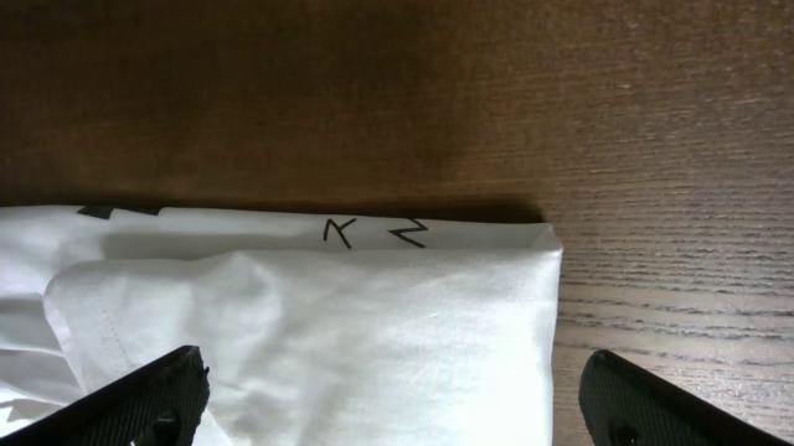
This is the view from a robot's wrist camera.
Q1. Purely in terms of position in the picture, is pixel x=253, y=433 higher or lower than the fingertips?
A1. lower

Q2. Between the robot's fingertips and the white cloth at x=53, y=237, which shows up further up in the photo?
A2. the white cloth at x=53, y=237

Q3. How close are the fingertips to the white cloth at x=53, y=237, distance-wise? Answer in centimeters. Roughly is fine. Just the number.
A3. 20

